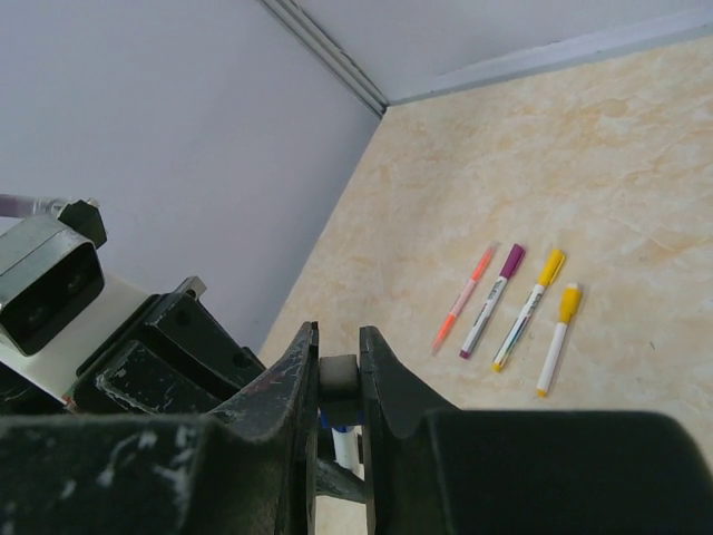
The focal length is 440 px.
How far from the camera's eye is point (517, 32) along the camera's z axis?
2.032ft

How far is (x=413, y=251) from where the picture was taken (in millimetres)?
622

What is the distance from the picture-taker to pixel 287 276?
87.7 cm

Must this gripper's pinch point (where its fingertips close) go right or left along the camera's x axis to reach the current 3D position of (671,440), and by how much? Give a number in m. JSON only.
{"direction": "right", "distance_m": 0.028}

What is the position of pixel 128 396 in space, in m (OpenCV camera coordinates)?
(-0.091, 0.050, 0.174)

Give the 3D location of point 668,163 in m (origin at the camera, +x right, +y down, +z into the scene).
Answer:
(0.304, -0.105, 0.419)

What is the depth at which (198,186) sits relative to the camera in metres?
0.755

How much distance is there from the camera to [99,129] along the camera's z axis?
0.660m

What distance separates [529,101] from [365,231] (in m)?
0.308

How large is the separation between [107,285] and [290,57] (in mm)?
733

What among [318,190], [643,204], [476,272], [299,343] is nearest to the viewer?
[299,343]

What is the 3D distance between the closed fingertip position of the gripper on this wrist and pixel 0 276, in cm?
12.1

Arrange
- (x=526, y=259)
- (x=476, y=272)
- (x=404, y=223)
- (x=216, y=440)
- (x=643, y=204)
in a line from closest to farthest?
(x=216, y=440), (x=643, y=204), (x=526, y=259), (x=476, y=272), (x=404, y=223)

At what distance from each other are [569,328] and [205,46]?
0.699 meters

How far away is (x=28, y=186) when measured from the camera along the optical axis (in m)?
0.621

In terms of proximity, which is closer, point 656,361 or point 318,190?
point 656,361

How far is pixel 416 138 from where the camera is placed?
0.750 meters

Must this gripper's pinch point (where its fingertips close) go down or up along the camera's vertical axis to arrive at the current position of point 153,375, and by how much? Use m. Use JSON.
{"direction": "down", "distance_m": 0.023}

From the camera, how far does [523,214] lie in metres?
0.515

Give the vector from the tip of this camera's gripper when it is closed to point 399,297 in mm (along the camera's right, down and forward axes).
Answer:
(63, 16, 450)

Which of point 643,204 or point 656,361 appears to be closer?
point 656,361

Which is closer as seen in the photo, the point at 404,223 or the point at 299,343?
the point at 299,343

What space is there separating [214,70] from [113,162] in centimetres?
22.8

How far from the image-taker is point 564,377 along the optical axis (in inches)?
15.64

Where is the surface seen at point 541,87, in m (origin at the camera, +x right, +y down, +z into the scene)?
(0.253, -0.250, 0.591)

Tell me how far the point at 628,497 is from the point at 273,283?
33.51 inches

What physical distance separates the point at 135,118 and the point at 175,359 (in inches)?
24.60
